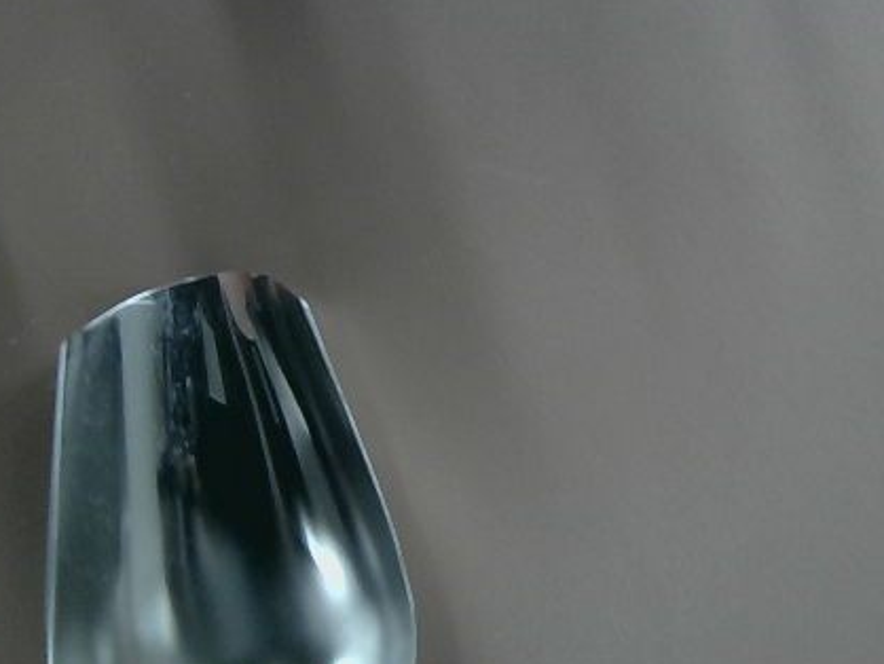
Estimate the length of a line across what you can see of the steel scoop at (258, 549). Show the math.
Actual size ≈ 9.4 cm
Edge pixels: (49, 549), (398, 549)
Apparent size = 398 − 49 = 349 px
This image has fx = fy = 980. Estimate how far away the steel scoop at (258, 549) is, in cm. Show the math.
Distance from the camera = focal length × actual size / apparent size = 980 × 9.4 / 349 = 26.4 cm
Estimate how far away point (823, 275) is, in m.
0.298
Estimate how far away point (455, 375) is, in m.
0.299
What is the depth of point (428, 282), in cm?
29.8
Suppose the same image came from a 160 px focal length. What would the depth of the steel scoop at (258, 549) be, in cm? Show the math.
Distance from the camera = focal length × actual size / apparent size = 160 × 9.4 / 349 = 4.3 cm
